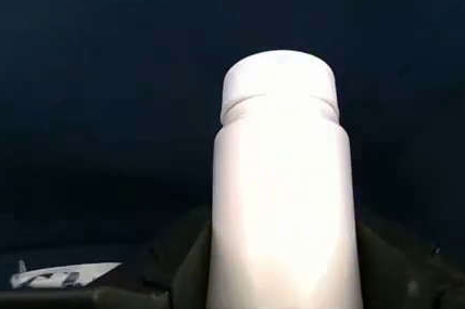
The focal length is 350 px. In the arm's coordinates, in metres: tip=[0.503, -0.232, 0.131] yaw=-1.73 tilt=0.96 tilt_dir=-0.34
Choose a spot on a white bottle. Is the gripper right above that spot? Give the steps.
White bottle: pixel (280, 194)
Going straight down, the gripper lands at: (275, 216)
Error right in the image ~ -0.006 m
Error up in the image ~ -0.005 m (measured parallel to the ground, though from here the point appears above the landing spot)
Image right, in the arm's axes = (cos(yaw), sin(yaw)) = (cos(-1.73), sin(-1.73)) = (-0.159, -0.987)
Image up, in the arm's axes = (-sin(yaw), cos(yaw)) = (0.987, -0.159)
Move = error right * image right + error up * image up = -0.006 * (-0.159, -0.987) + (-0.005) * (0.987, -0.159) = (-0.004, 0.007) m
New position = tip + move = (0.503, -0.232) + (-0.004, 0.007) = (0.499, -0.225) m
Length of the move = sqrt((-0.004)**2 + 0.007**2) = 0.008 m
Lined up (within 0.02 m)? 0.008 < 0.02, so yes
